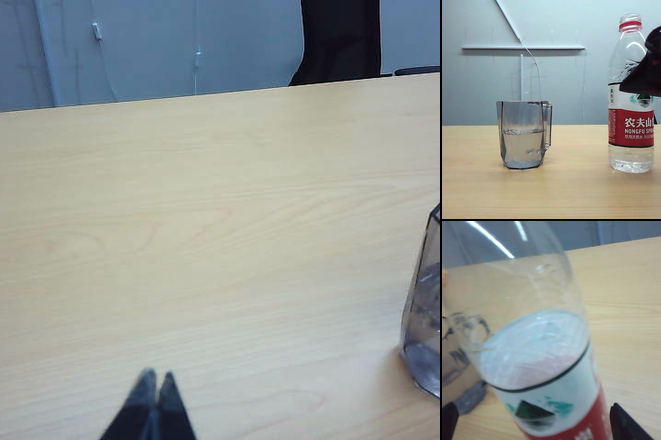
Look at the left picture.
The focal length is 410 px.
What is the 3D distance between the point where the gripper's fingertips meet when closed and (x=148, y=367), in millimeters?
174

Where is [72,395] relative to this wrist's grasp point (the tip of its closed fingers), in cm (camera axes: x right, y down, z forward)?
(-7.2, 6.4, 14.6)

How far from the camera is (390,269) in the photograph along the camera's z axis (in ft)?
1.123

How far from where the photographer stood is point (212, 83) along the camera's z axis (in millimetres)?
1902

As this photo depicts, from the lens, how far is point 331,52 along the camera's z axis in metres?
1.526

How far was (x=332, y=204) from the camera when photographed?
426 mm

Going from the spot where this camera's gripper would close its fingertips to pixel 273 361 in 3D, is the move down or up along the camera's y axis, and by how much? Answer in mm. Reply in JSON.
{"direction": "down", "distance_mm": 51}

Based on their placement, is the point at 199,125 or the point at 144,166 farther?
the point at 199,125

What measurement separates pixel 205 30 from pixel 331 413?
1.797m

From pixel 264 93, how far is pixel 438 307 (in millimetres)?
580

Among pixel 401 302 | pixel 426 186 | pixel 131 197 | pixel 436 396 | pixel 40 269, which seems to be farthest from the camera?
pixel 426 186

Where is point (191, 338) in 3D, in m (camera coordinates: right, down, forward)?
(-0.019, 0.079, 0.277)

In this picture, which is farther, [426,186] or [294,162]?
[294,162]

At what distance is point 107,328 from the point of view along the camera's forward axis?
282 mm

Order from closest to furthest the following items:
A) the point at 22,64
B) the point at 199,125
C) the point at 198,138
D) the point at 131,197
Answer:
the point at 131,197 < the point at 198,138 < the point at 199,125 < the point at 22,64

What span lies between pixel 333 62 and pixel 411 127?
1.037 metres

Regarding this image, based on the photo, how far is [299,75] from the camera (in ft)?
5.685

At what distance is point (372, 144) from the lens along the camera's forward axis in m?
0.552

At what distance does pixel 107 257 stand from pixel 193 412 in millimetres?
157

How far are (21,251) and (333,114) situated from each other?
48.6 centimetres

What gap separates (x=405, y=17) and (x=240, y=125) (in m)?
1.686

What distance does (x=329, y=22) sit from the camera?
4.844ft

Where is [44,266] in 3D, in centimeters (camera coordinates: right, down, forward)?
(-14.4, 3.8, 33.5)

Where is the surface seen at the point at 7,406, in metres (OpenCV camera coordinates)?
(-0.121, 0.107, 0.233)

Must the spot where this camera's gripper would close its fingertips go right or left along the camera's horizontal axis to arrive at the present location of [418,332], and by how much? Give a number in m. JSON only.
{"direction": "right", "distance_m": 0.126}

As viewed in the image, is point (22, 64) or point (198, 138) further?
point (22, 64)

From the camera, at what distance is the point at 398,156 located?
0.522 metres
